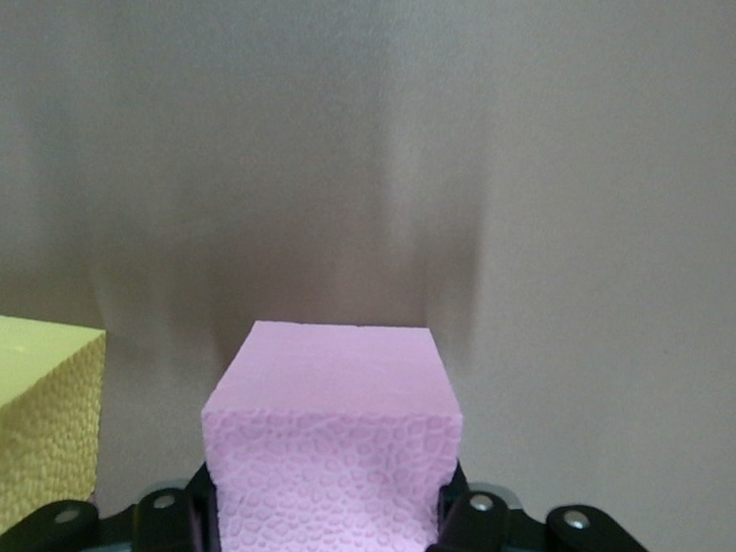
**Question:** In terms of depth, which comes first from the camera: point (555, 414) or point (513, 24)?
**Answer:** point (513, 24)

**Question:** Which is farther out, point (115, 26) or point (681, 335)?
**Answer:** point (681, 335)

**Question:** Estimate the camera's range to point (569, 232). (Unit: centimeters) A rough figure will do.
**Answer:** 17

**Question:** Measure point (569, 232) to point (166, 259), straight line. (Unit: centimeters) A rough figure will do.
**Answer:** 14

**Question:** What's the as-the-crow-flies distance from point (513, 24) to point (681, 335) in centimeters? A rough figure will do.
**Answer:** 13

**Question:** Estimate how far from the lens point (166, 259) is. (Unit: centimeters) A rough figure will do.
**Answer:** 16

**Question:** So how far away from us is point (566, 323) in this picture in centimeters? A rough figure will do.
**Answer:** 18

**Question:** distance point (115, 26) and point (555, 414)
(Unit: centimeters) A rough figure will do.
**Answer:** 20

